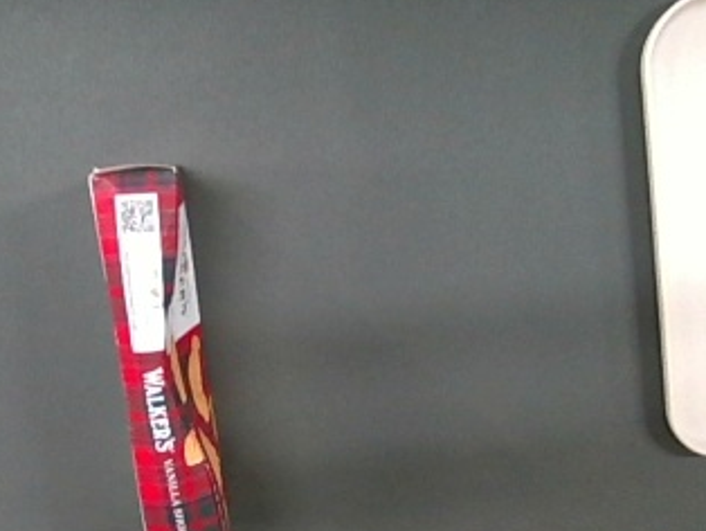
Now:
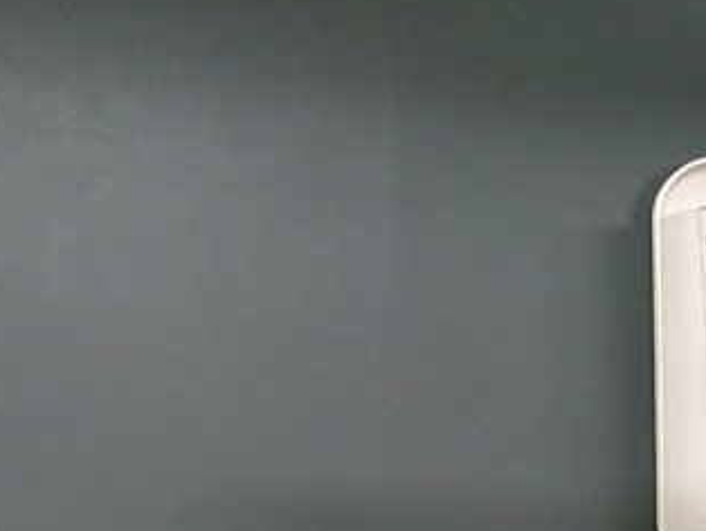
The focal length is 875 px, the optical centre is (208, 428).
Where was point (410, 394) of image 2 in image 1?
[384, 306]
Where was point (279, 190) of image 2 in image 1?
[212, 94]
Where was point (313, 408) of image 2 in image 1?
[280, 334]
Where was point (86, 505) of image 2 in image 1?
[52, 467]
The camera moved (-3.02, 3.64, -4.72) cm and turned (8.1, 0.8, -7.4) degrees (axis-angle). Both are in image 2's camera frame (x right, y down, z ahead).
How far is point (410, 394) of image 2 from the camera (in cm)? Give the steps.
In image 1: (384, 306)
Lens distortion: small
With the camera's turn undone = (384, 306) rotated by (-8.1, -0.8, 7.4) degrees = (376, 453)
Parallax in y = 453 - 394 = 59 px
Pixels from centre = 453 - 428 = 25 px
Depth = (focal length · move down - pixels from centre · move ahead) / parallax = (875 · 3.64 - 25 · (-4.72)) / 59 = (3185 - (-118)) / 59 = 3303 / 59 = 56.0 cm
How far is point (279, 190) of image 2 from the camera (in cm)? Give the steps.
In image 1: (212, 94)
Lens distortion: small
With the camera's turn undone = (212, 94) rotated by (-8.1, -0.8, 7.4) degrees = (233, 231)
Parallax in x = 233 - 279 = -46 px
Pixels from centre = 233 - 208 = 25 px
Depth = (focal length · move right - pixels from centre · move ahead) / parallax = (875 · (-3.02) - 25 · (-4.72)) / (-46) = (-2642.5 - (-118)) / (-46) = -2524.5 / (-46) = 54.9 cm
